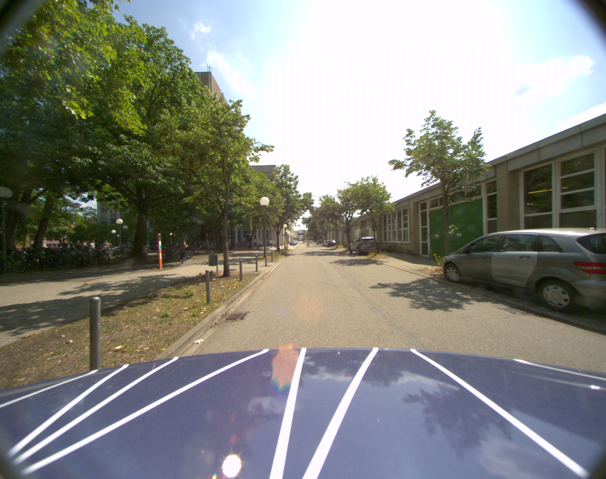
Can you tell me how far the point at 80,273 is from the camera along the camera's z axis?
10644mm

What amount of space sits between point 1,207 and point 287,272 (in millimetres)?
34600

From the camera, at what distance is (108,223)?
5481 centimetres

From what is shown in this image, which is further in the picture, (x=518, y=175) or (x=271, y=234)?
(x=271, y=234)

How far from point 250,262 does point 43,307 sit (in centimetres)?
1074

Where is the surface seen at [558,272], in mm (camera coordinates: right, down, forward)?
(4783, 569, 4007)

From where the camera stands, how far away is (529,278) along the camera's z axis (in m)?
4.49

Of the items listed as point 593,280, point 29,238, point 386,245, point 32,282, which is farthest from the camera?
point 29,238

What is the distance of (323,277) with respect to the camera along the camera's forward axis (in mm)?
9380

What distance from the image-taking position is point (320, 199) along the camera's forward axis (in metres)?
27.8

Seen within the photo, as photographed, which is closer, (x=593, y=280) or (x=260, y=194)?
(x=593, y=280)

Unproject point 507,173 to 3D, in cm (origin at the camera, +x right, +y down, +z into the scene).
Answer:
(851, -287, 890)

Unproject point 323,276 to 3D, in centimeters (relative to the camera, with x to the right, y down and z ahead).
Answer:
(87, 157, 958)

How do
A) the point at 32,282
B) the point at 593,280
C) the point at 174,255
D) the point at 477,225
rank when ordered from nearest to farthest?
the point at 593,280
the point at 32,282
the point at 477,225
the point at 174,255

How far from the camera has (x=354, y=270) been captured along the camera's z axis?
11171 millimetres

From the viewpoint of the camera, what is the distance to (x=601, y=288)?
357 centimetres

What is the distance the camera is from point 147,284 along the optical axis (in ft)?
24.9

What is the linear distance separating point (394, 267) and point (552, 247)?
7785mm

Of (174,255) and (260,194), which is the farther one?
(260,194)

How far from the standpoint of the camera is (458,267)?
651cm

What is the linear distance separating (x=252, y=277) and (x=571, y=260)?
898 cm

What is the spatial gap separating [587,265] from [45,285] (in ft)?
48.4

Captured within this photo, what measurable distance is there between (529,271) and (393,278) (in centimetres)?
456
